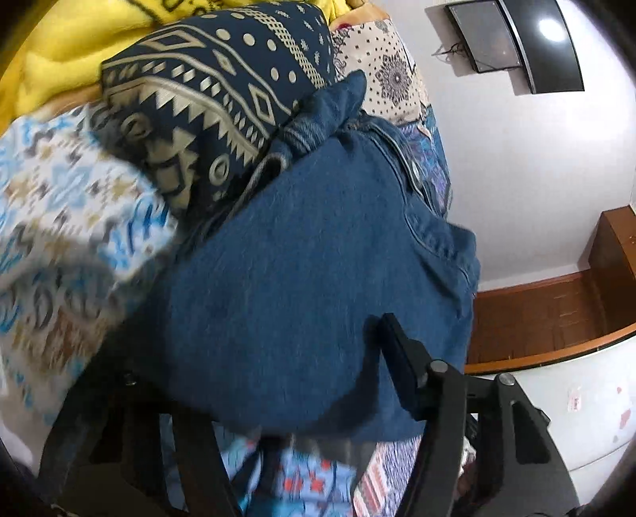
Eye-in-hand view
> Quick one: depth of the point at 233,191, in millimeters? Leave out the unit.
99
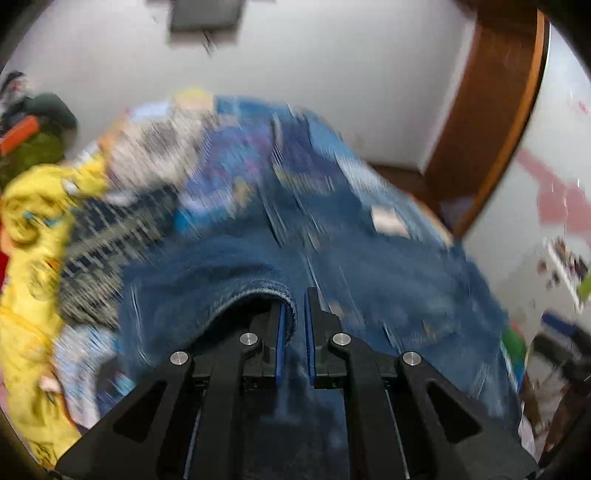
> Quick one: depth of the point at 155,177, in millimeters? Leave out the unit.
418
